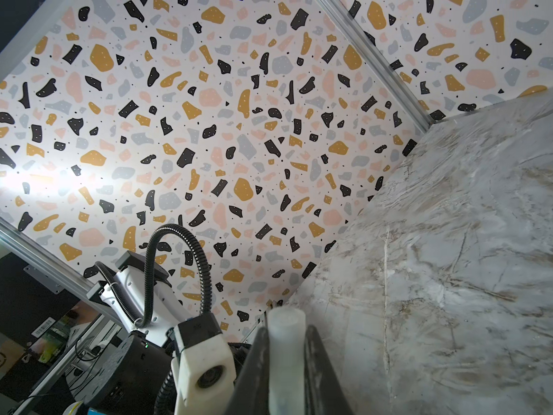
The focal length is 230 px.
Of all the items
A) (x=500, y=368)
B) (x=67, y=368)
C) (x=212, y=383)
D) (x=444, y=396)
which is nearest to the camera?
(x=212, y=383)

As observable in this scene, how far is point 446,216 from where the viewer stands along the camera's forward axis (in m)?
0.411

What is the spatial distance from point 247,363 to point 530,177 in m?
0.472

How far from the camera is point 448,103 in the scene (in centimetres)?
62.9

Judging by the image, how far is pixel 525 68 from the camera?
1.438ft

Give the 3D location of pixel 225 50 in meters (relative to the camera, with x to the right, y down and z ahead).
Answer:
(-0.146, -0.423, 0.673)

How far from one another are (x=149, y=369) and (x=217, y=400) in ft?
0.338

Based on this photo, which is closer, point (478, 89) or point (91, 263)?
point (478, 89)

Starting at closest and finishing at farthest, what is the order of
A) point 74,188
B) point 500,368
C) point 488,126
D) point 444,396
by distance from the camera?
point 500,368 < point 444,396 < point 488,126 < point 74,188

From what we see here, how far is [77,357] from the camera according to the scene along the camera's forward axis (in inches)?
28.71

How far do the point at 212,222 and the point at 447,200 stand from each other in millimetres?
597

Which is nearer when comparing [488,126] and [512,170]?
[512,170]

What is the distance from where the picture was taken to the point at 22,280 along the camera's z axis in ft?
2.355

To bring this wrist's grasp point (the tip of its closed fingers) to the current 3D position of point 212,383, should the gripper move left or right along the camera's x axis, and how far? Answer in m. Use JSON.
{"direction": "left", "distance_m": 0.049}

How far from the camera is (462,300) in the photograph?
0.296 meters

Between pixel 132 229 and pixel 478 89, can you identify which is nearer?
pixel 478 89

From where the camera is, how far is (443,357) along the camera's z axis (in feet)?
0.898

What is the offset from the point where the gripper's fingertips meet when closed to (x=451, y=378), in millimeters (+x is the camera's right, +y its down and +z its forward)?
(195, 131, 160)

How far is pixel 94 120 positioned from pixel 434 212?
86.9 cm

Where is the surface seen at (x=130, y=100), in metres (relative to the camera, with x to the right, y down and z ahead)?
(-0.405, -0.280, 0.667)

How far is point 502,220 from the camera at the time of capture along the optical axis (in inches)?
12.70

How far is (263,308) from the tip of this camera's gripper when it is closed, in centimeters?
70.9

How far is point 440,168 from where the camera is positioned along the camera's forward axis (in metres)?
0.514

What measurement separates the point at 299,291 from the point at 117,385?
19.78 inches

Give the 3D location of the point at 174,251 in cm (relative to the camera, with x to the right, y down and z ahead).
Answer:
(-30.5, 12.3, 71.3)

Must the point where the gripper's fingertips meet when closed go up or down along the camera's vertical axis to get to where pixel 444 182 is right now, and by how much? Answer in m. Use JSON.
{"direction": "up", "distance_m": 0.100}

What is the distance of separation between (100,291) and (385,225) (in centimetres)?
58.7
